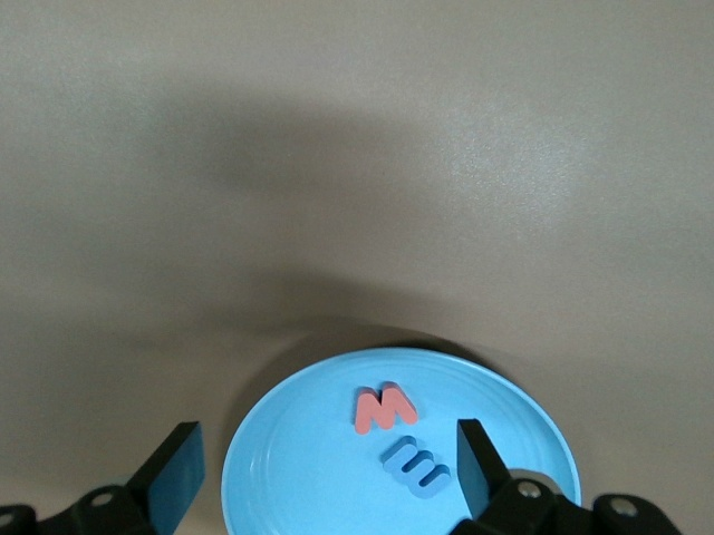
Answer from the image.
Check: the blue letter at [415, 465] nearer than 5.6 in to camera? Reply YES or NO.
NO
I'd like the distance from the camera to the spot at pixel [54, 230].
The camera is 23.5 cm from the spot at pixel [54, 230].
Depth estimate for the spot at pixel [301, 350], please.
About 24.5 cm.
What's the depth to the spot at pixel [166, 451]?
I'd estimate 12.6 cm.
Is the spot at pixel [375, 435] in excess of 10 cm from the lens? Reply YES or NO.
YES
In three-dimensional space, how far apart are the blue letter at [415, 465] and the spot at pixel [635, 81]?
It's about 22.9 cm.
